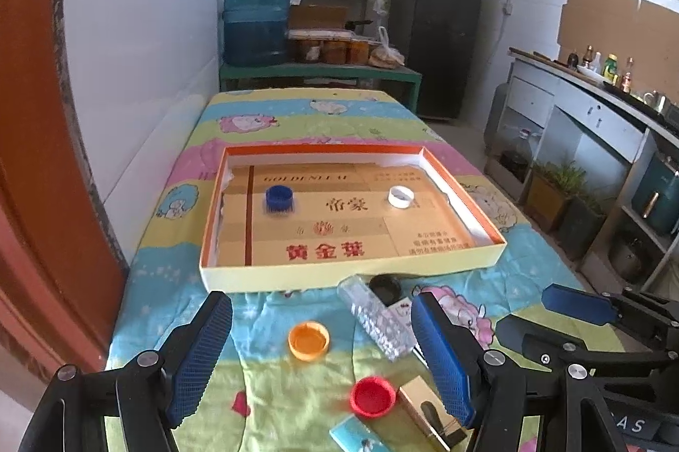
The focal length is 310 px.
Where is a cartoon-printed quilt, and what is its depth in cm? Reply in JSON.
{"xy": [275, 436], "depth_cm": 16.2}
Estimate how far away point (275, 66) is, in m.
1.060
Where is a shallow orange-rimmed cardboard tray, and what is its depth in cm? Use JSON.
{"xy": [477, 218], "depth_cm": 33.8}
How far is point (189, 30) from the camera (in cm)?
50.8
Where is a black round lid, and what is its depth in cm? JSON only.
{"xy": [386, 286], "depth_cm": 26.3}
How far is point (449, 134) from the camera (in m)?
2.133
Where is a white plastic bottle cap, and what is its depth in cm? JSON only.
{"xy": [400, 196], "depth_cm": 38.3}
